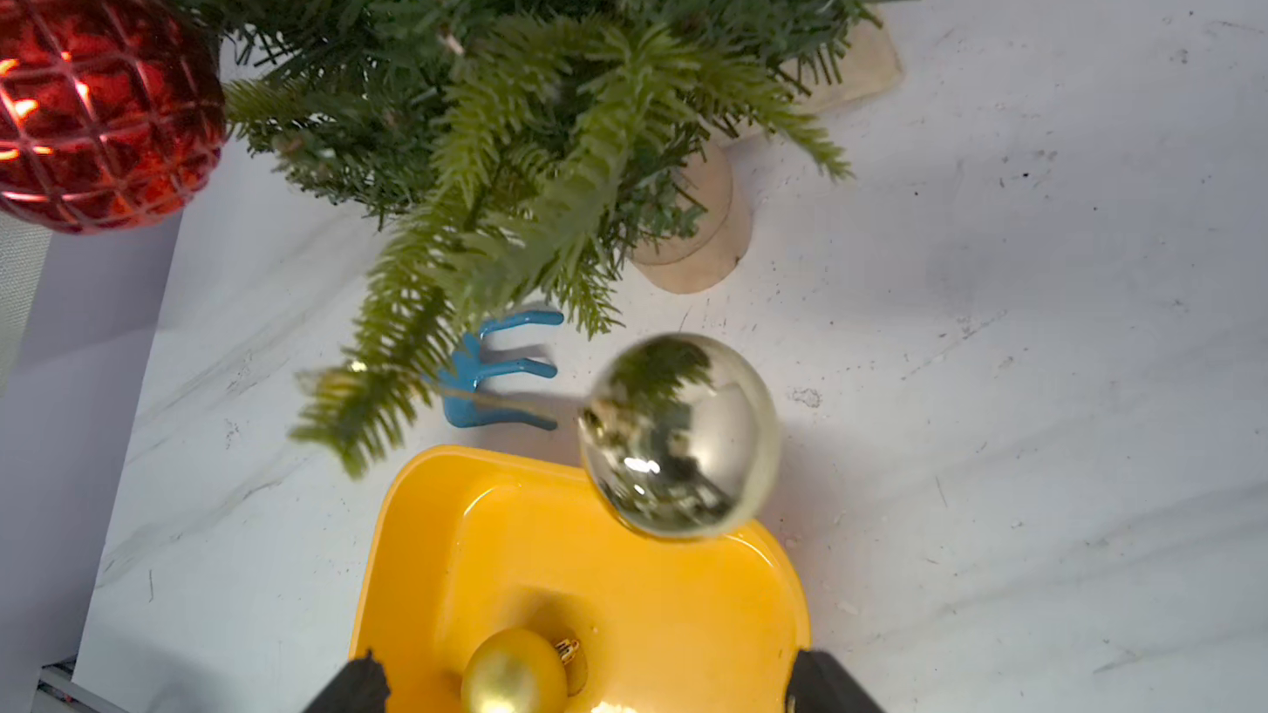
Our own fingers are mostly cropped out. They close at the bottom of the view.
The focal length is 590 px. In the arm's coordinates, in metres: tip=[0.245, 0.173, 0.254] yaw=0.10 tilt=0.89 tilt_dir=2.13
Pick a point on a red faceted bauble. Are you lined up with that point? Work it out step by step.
Red faceted bauble: at (53, 79)
Where the gripper would land if it went straight down: (795, 605)
Offset right in the image: about -0.093 m
Offset up in the image: about 0.105 m
Image right, in the arm's axes = (cos(yaw), sin(yaw)) = (cos(0.10), sin(0.10)) = (0.995, 0.100)
Image up, in the arm's axes = (-sin(yaw), cos(yaw)) = (-0.100, 0.995)
Move = offset right * image right + offset up * image up = -0.093 * (0.995, 0.100) + 0.105 * (-0.100, 0.995) = (-0.103, 0.095) m
Goal = tip + move = (0.245, 0.173) + (-0.103, 0.095) = (0.142, 0.268) m
Length of the move = sqrt((-0.103)^2 + 0.095^2) = 0.140 m
Lined up (within 0.02 m)? 0.140 >= 0.02, so no
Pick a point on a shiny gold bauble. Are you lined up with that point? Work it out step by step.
Shiny gold bauble: at (518, 675)
Where the gripper would land if it went straight down: (795, 605)
Offset right in the image: about -0.153 m
Offset up in the image: about -0.041 m
Image right, in the arm's axes = (cos(yaw), sin(yaw)) = (cos(0.10), sin(0.10)) = (0.995, 0.100)
Image up, in the arm's axes = (-sin(yaw), cos(yaw)) = (-0.100, 0.995)
Move = offset right * image right + offset up * image up = -0.153 * (0.995, 0.100) + (-0.041) * (-0.100, 0.995) = (-0.148, -0.056) m
Goal = tip + move = (0.245, 0.173) + (-0.148, -0.056) = (0.097, 0.117) m
Length of the move = sqrt((-0.148)^2 + (-0.056)^2) = 0.158 m
Lined up (within 0.02 m)? 0.158 >= 0.02, so no
